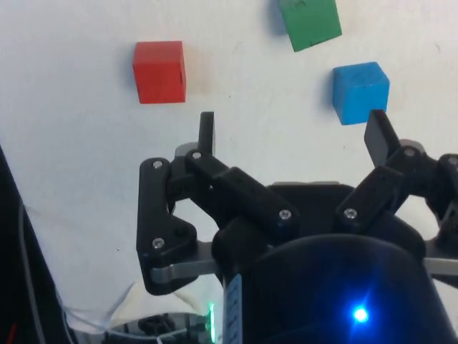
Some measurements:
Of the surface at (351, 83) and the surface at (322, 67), the surface at (351, 83) is higher.
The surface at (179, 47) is 0.018 m above the tabletop.
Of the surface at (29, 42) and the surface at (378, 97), the surface at (378, 97) is higher.
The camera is 0.471 m above the tabletop.
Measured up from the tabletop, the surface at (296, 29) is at 0.049 m.
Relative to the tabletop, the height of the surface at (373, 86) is 0.050 m.
